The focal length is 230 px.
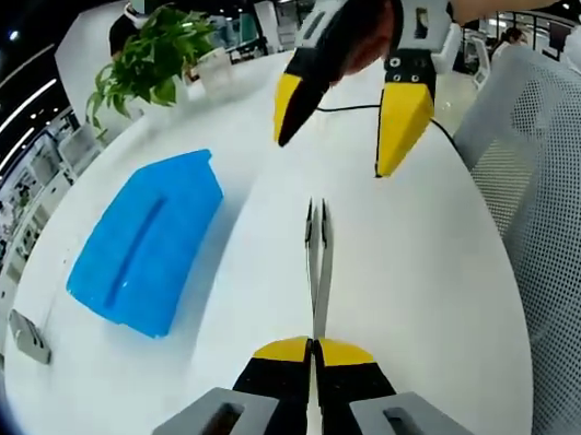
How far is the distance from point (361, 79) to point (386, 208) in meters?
0.418

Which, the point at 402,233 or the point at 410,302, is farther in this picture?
the point at 402,233

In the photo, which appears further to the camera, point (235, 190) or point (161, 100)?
point (161, 100)

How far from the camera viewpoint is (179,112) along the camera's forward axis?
55.5cm

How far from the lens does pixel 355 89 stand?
39.5 centimetres

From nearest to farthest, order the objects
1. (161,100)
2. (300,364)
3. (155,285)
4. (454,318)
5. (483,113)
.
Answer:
1. (300,364)
2. (454,318)
3. (155,285)
4. (483,113)
5. (161,100)

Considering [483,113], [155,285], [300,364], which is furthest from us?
[483,113]

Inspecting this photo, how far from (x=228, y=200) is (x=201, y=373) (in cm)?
16.1

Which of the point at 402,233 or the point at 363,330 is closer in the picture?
the point at 363,330

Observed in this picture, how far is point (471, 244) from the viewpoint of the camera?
0.132 meters

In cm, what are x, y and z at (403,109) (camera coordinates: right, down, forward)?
(4.8, -4.8, 8.5)

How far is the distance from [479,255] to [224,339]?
0.188 meters

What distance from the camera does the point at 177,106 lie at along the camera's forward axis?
0.514 meters

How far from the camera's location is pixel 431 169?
0.636 feet

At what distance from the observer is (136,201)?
0.748 feet

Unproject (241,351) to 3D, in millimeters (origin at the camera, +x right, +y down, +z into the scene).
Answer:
(-33, 83, 125)

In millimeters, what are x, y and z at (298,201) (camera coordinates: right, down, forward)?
(7, -14, 203)

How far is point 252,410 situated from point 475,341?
0.420ft

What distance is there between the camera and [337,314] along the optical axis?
0.129 m

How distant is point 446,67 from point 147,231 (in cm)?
29.8

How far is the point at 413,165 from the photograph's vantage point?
0.203 metres

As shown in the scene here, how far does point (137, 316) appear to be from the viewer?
4.56 inches

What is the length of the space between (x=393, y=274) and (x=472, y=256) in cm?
6.4
